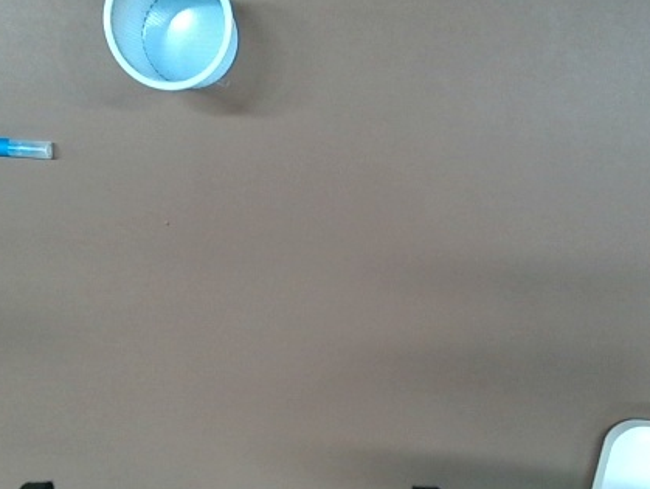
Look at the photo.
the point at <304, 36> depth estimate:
20.3 inches.
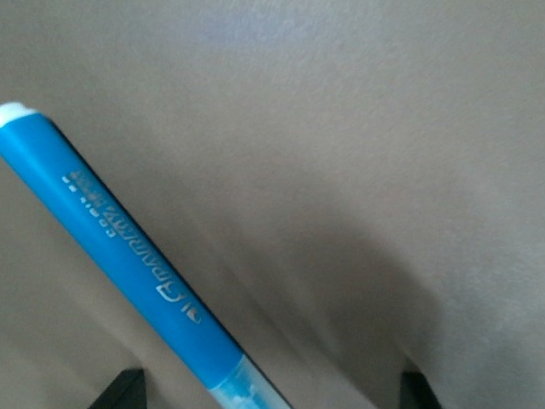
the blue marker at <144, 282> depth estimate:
5.1 inches.
